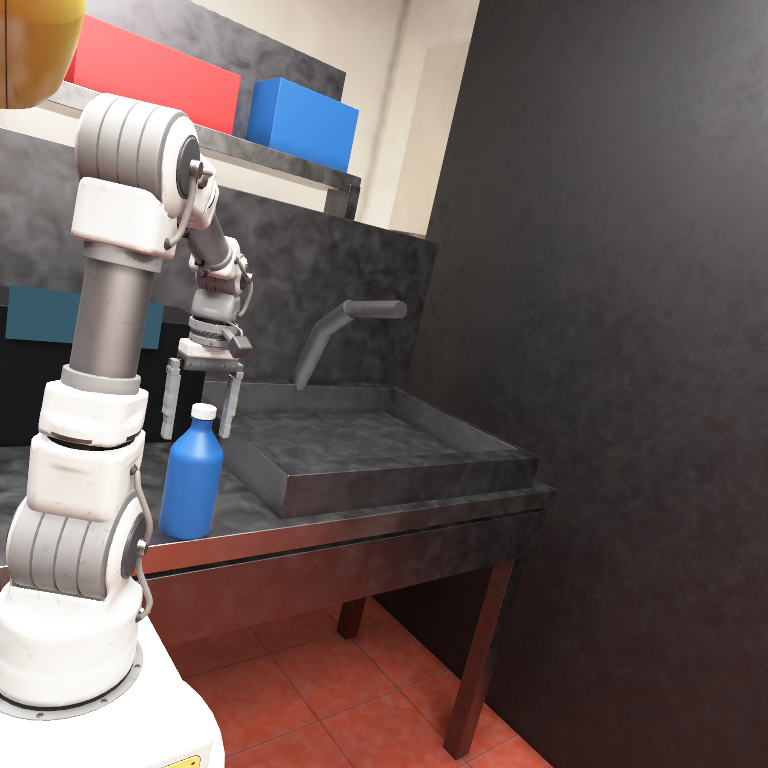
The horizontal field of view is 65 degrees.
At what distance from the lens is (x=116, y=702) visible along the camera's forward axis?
578 millimetres

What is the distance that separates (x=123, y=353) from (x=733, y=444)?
1496 millimetres

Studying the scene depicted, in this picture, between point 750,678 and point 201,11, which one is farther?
point 201,11

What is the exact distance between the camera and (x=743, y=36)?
1527mm

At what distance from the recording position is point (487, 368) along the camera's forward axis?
6.996 feet

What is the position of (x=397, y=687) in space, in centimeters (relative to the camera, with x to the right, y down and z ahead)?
(4.7, 105.2, 207.0)

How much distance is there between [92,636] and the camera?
0.55m

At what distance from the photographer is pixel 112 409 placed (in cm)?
51.9

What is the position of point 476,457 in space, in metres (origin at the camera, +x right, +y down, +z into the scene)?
(0.229, 0.182, 1.482)

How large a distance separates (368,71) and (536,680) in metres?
2.79

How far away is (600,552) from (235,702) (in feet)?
3.96

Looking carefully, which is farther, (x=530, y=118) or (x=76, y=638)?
(x=530, y=118)

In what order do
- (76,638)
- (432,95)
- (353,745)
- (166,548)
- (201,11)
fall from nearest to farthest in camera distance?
(76,638) → (166,548) → (201,11) → (353,745) → (432,95)

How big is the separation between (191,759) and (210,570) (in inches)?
19.35

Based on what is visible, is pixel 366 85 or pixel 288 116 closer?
pixel 288 116

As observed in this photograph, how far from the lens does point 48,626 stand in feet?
1.77

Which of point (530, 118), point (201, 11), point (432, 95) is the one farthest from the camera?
point (432, 95)

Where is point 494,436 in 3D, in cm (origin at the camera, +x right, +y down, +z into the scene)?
(31.8, 15.1, 172.1)

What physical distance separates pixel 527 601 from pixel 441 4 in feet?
8.68

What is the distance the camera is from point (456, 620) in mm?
2203

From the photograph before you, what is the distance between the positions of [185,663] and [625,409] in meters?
1.61

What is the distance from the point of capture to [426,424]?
6.291 feet

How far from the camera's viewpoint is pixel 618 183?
1774 millimetres
